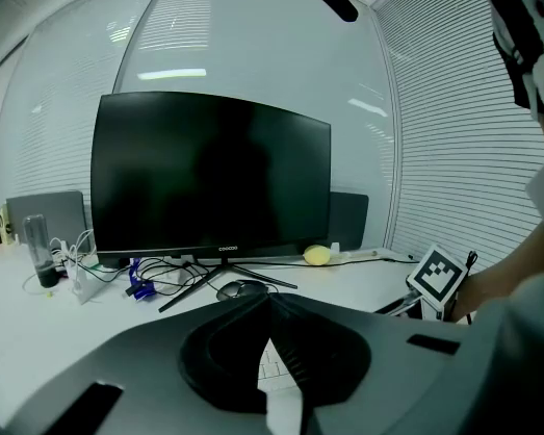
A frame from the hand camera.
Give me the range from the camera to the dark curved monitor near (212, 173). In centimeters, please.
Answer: 33.3 cm
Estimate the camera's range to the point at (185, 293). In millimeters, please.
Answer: 323 mm
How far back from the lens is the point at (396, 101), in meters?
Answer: 0.611 m
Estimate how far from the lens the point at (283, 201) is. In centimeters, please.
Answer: 41.5 cm
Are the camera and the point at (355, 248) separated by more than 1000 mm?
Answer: no
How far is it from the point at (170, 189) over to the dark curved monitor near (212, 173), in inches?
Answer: 4.0 in
